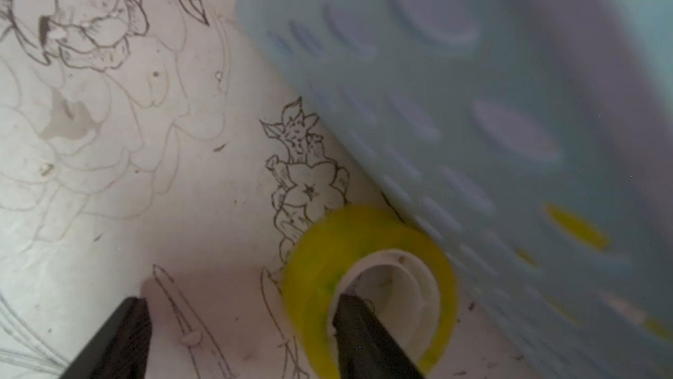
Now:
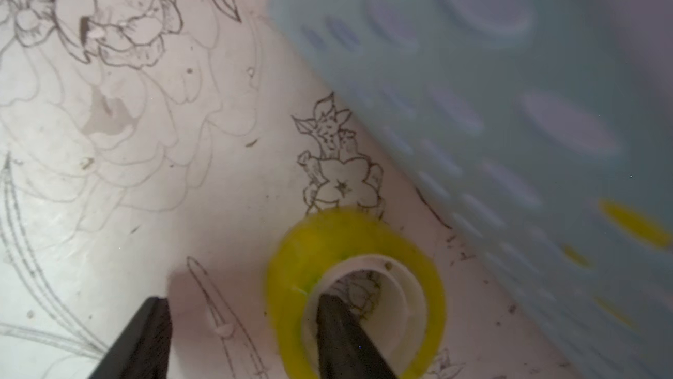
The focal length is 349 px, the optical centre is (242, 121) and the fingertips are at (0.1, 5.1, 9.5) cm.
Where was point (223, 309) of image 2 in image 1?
[190, 317]
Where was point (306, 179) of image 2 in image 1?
[274, 183]
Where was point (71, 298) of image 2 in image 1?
[29, 311]
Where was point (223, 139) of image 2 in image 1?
[190, 143]
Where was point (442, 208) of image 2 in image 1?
[405, 211]
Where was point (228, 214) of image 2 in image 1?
[195, 219]
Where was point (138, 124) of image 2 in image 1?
[102, 128]
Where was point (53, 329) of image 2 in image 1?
[9, 344]
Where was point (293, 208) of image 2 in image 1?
[261, 212]
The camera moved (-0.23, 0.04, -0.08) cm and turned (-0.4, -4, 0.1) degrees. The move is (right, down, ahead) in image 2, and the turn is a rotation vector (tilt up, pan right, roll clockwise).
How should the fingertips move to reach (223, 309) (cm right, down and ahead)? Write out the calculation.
Match in image 1: (190, 317)
Lens distortion: small
Without the rotation = (190, 317) rotated by (0.4, 4, -0.1) degrees = (215, 312)
Shift in x = 215 - 223 = -8 px, too small to triangulate
Estimated depth ≈ 10.6 cm
Right of the camera ≈ -0.6 cm
Down from the camera ≈ 5.3 cm
From the fingertips = (right, down, depth) - fingertips = (-0.6, 5.3, 10.6) - (0.1, 5.1, 9.5) = (-0.7, 0.2, 1.1) cm
Would closing now pinch that exact spot? maybe
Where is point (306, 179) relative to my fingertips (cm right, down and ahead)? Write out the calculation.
Match in image 1: (274, 183)
Lens distortion: small
Without the rotation = (274, 183) rotated by (0.4, 4, -0.1) degrees = (299, 181)
Shift in x = 299 - 306 = -7 px, too small to triangulate
Estimated depth ≈ 10.7 cm
Right of the camera = (x - centre x) · depth / focal length = (306 - 242) · 10.7 / 349 = 2.0 cm
Down from the camera = (y - centre y) · depth / focal length = (179 - 121) · 10.7 / 349 = 1.8 cm
From the fingertips = (right, down, depth) - fingertips = (2.0, 1.8, 10.7) - (0.1, 5.1, 9.5) = (1.9, -3.3, 1.2) cm
Would closing now pinch that exact spot? no
